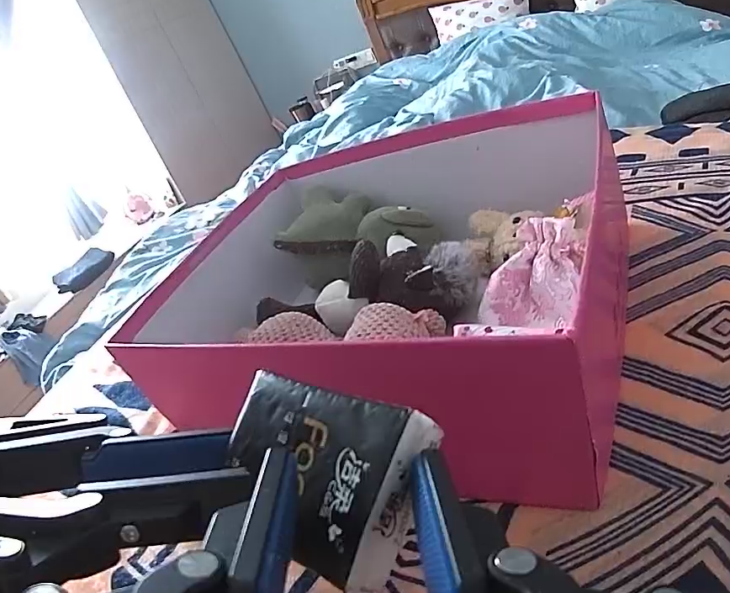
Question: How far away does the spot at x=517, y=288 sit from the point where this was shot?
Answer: 11.1 inches

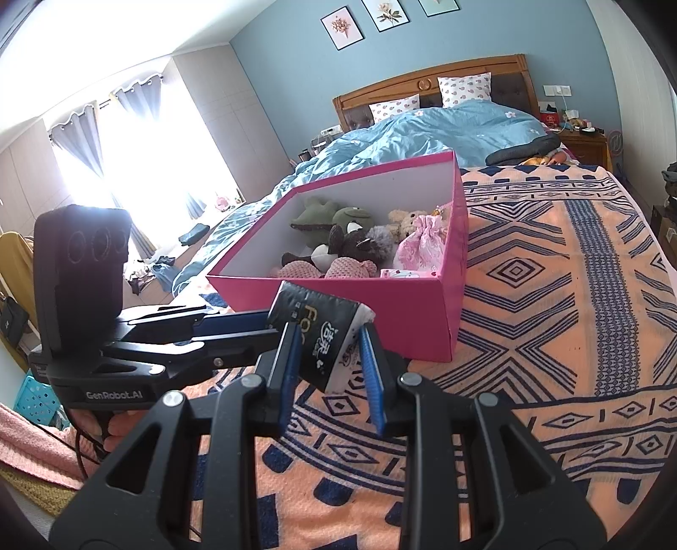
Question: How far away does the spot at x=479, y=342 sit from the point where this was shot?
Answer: 8.0 inches

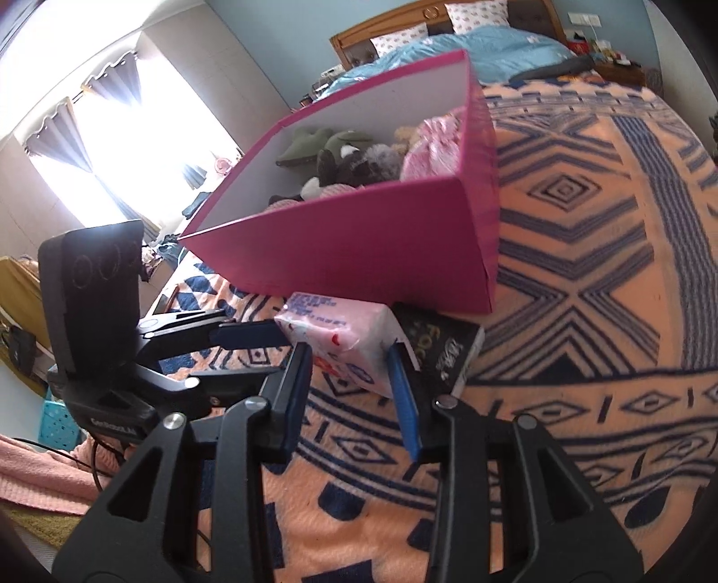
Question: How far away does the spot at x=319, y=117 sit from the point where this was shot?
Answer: 13.1 inches

